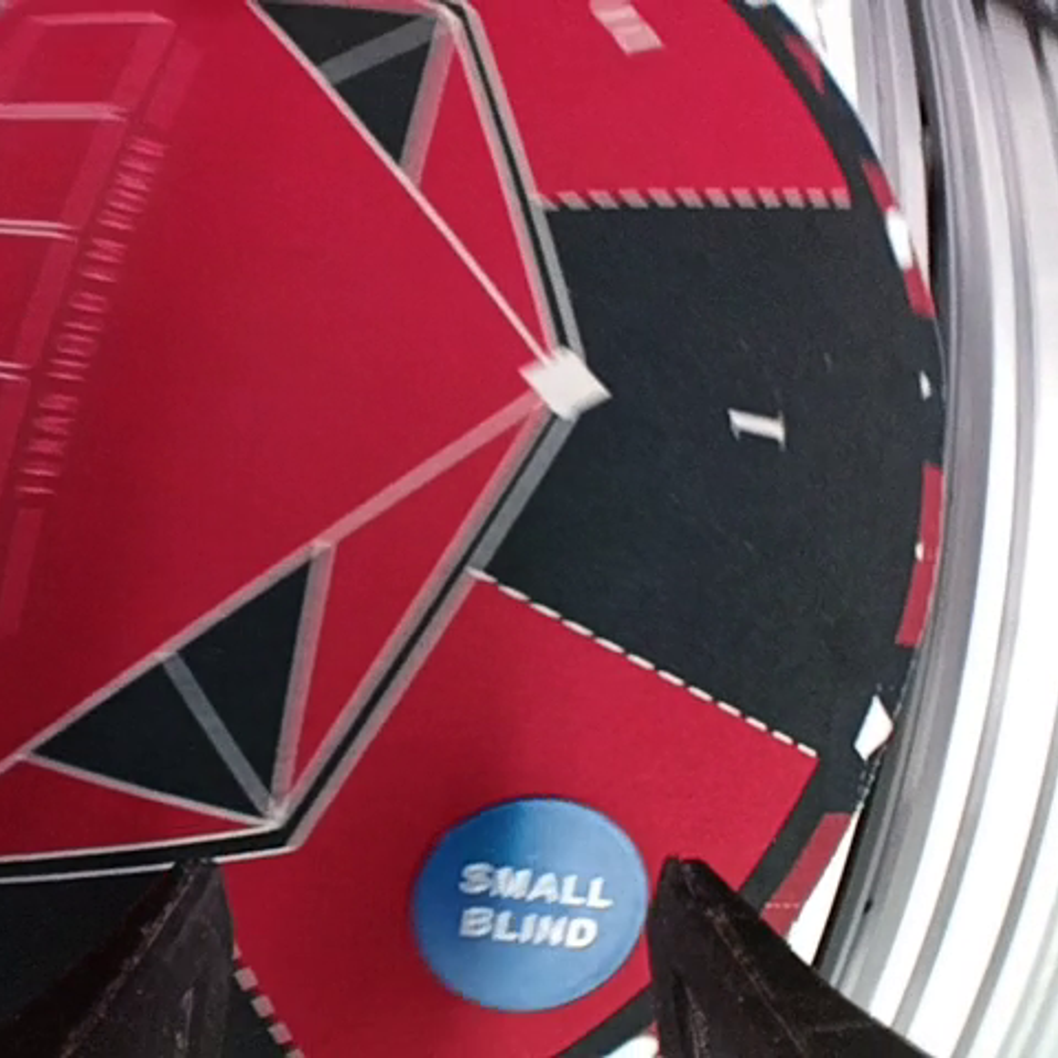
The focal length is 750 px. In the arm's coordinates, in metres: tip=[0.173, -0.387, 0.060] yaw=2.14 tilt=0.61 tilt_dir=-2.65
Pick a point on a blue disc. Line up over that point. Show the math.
Blue disc: at (530, 893)
Where the gripper would land: (427, 816)
Error right in the image: about 0.020 m
Error up in the image: about -0.017 m
Image right, in the arm's axes = (cos(yaw), sin(yaw)) = (cos(2.14), sin(2.14)) = (-0.539, 0.842)
Image up, in the arm's axes = (-sin(yaw), cos(yaw)) = (-0.842, -0.539)
Move = error right * image right + error up * image up = 0.020 * (-0.539, 0.842) + (-0.017) * (-0.842, -0.539) = (0.004, 0.026) m
Goal = tip + move = (0.173, -0.387) + (0.004, 0.026) = (0.177, -0.361) m
Distance to move = sqrt(0.004^2 + 0.026^2) = 0.026 m
Already lined up (within 0.02 m)? 0.026 >= 0.02, so no
